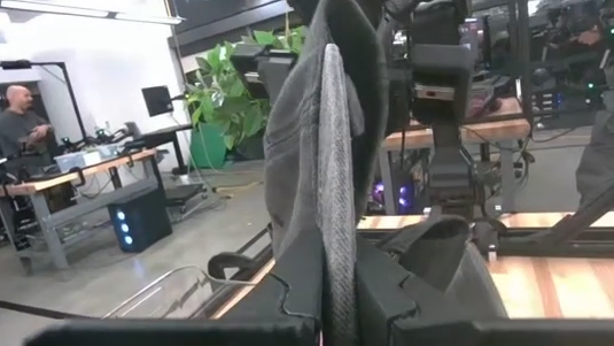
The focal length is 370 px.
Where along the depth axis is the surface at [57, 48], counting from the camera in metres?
3.75

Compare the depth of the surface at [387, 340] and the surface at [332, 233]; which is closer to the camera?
surface at [387, 340]

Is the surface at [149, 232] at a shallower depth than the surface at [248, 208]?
Yes

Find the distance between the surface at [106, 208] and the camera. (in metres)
3.36

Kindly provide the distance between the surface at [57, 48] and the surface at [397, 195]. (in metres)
3.73

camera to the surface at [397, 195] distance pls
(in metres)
2.31

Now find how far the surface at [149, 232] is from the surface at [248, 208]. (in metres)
1.03

